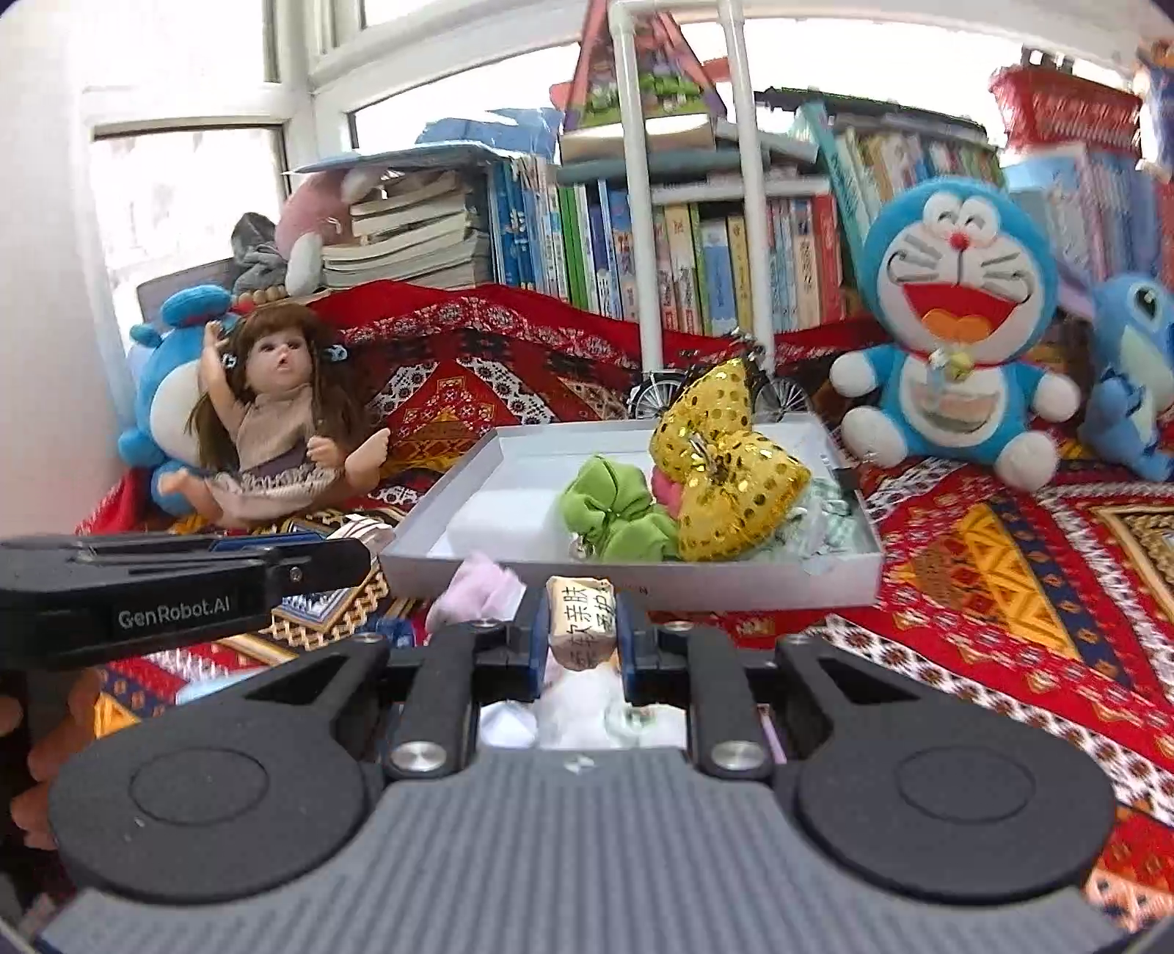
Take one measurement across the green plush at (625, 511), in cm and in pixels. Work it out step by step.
True size ≈ 5.5 cm
Endpoints: (577, 543), (652, 495)
Apparent size = √((652 − 577)² + (543 − 495)²) = 89 px
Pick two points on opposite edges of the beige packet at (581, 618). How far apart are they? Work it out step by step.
True size ≈ 2.2 cm
Endpoints: (581, 579), (583, 670)
Apparent size = √((583 − 581)² + (670 − 579)²) = 91 px
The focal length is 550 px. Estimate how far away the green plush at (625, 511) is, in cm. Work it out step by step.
Distance = focal length × true size ÷ apparent size = 550 × 5.5 ÷ 89 = 34.0 cm
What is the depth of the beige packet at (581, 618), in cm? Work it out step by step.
Distance = focal length × true size ÷ apparent size = 550 × 2.2 ÷ 91 = 13.3 cm
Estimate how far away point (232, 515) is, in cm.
42.0
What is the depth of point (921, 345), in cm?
36.0
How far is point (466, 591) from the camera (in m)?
0.252
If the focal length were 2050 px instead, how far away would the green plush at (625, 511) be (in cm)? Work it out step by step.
Distance = focal length × true size ÷ apparent size = 2050 × 5.5 ÷ 89 = 126.7 cm
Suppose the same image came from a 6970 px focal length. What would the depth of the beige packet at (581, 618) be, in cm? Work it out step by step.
Distance = focal length × true size ÷ apparent size = 6970 × 2.2 ÷ 91 = 168.5 cm
